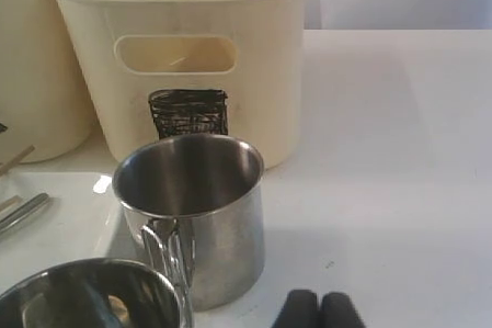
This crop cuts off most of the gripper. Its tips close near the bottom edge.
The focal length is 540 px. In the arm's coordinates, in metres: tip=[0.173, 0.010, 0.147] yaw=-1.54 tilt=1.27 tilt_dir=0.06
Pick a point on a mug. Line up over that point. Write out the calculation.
Mug: pixel (186, 191)
Spot straight below the gripper: below the image
Gap right in the image ≈ -0.100 m
Gap up in the image ≈ 0.228 m
Image right, in the arm's axes = (cos(yaw), sin(yaw)) = (cos(-1.54), sin(-1.54)) = (0.031, -1.000)
Image up, in the arm's axes = (-sin(yaw), cos(yaw)) = (1.000, 0.031)
Move = gap right × image right + gap up × image up = -0.100 × (0.031, -1.000) + 0.228 × (1.000, 0.031) = (0.225, 0.107) m
New position = tip + move = (0.173, 0.010) + (0.225, 0.107) = (0.398, 0.117) m
Length of the move = √(0.225² + 0.107²) = 0.249 m
Lined up to begin with (within 0.02 m)? 0.249 ≥ 0.02, so no
